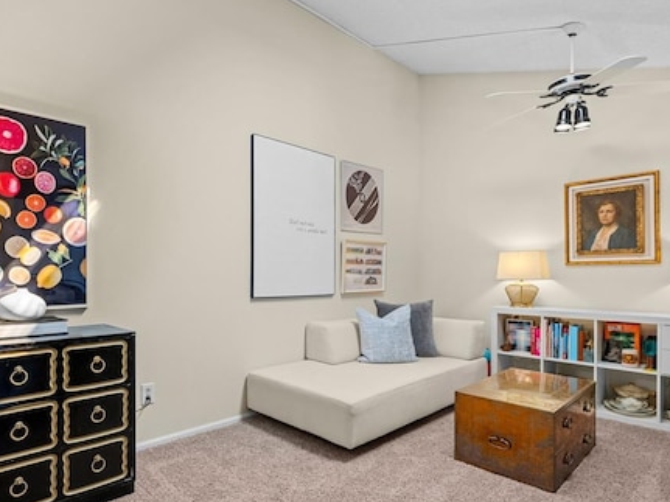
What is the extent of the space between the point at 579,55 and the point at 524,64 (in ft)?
1.44

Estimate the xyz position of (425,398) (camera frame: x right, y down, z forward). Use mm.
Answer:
(584, 987, 3111)

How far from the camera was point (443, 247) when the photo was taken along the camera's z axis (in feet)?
16.0

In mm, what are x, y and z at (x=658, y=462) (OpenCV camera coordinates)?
(1790, 1194, 2756)

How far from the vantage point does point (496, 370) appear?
4.13 meters

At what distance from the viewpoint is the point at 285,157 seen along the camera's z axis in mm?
3521

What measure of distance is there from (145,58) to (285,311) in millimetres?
1929

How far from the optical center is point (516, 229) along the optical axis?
4.52 m

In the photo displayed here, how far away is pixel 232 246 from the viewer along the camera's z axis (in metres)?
3.13

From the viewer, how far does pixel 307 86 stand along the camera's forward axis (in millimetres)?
3757

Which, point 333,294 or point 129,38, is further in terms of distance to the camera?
point 333,294

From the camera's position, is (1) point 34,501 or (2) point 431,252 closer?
(1) point 34,501

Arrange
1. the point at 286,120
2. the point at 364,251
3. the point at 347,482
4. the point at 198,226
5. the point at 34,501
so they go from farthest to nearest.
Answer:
the point at 364,251, the point at 286,120, the point at 198,226, the point at 347,482, the point at 34,501

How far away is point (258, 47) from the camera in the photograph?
133 inches

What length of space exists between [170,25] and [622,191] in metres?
3.61

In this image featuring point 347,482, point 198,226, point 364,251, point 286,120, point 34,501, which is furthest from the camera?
point 364,251

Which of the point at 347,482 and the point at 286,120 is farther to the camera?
the point at 286,120

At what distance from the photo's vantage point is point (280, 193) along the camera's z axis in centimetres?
347

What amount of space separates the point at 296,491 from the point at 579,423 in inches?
63.2

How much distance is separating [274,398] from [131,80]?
2.13m

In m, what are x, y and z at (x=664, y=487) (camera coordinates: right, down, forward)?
(1.62, 1.18, 2.44)

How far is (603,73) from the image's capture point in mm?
3031

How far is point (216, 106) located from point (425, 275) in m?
2.81
